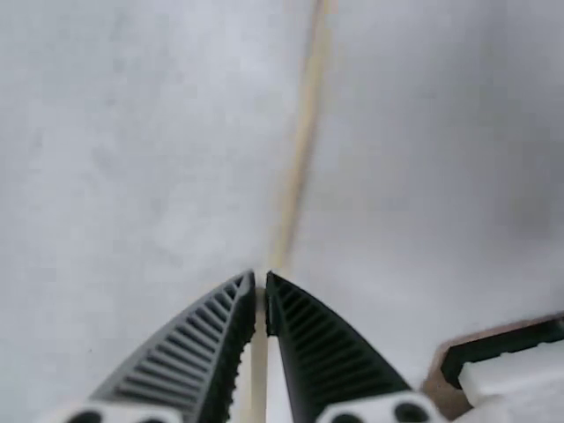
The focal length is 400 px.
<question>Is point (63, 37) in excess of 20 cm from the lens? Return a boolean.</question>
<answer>False</answer>
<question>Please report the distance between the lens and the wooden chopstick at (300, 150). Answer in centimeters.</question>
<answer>Around 14.4 cm.</answer>
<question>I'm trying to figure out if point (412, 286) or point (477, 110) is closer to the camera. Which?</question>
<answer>Point (477, 110).</answer>
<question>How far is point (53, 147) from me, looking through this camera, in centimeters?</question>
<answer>Around 14.6 cm.</answer>
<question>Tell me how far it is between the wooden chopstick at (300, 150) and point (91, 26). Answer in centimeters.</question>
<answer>Around 7.9 cm.</answer>
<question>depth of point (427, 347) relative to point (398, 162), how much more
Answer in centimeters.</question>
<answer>Around 3.4 cm.</answer>
